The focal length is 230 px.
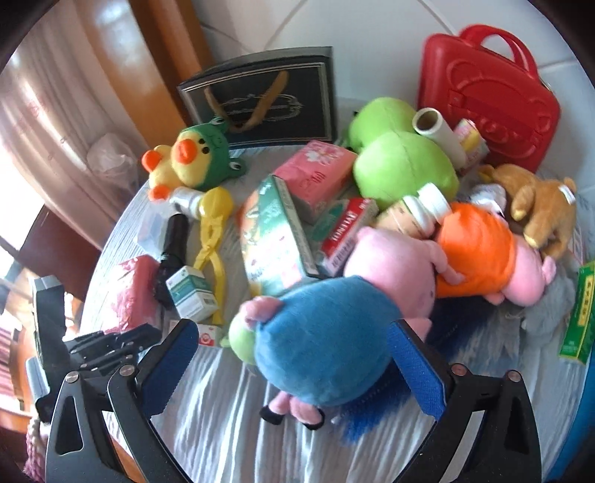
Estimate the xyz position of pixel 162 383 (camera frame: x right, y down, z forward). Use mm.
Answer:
(-50, 50, 67)

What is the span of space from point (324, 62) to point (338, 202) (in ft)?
0.741

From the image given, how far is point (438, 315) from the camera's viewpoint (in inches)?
8.41

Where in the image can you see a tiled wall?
(372,45)

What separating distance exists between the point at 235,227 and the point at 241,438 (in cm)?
28.8

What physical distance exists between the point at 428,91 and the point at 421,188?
247 mm

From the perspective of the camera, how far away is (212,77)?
0.289m

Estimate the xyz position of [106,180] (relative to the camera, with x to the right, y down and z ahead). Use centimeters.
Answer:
(-99.2, -38.7, 86.8)

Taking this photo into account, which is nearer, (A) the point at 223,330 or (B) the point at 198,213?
(A) the point at 223,330

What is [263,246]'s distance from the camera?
0.865ft

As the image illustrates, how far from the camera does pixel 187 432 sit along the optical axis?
0.666ft

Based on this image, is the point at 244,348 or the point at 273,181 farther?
the point at 273,181

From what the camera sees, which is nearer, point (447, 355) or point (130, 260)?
point (447, 355)

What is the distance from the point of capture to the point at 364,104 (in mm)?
474

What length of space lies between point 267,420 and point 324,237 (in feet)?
0.700

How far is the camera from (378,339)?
0.138 metres

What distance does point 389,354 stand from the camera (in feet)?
0.459

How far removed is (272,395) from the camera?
0.727ft
